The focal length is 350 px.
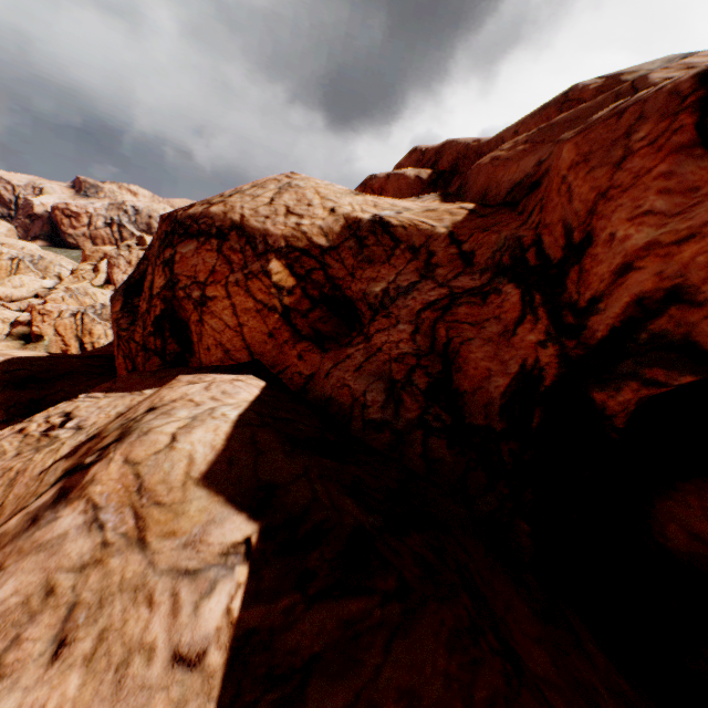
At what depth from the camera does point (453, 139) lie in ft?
71.2

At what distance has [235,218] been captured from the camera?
426 inches

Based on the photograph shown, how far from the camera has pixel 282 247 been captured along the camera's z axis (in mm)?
10055

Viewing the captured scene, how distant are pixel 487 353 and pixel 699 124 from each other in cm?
462

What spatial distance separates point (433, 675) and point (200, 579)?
9.14ft

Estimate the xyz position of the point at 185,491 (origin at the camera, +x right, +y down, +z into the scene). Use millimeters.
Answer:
(-2502, 2043, 5250)

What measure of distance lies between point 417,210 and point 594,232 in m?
5.94

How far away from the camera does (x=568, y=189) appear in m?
6.48

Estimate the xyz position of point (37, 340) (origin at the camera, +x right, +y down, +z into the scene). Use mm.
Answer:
(-35113, -1532, 39219)

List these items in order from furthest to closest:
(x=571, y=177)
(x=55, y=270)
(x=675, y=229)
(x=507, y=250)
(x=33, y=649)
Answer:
(x=55, y=270) → (x=507, y=250) → (x=571, y=177) → (x=675, y=229) → (x=33, y=649)

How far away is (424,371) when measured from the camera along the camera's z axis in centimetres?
830

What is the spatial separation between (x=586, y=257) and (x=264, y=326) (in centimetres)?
780

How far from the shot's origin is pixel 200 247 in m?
11.1

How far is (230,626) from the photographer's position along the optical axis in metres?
3.84

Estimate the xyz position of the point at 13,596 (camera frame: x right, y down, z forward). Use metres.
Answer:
(-4.04, 2.88, 4.20)

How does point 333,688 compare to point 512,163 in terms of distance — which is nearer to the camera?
point 333,688

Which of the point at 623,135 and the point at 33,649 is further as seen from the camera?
the point at 623,135

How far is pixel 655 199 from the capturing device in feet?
17.0

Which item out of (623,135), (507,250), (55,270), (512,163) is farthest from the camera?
(55,270)

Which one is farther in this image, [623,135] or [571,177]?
[571,177]

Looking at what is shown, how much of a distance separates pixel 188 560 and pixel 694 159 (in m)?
8.78

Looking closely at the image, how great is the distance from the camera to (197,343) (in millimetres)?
11102

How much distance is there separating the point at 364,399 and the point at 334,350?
2.06 meters
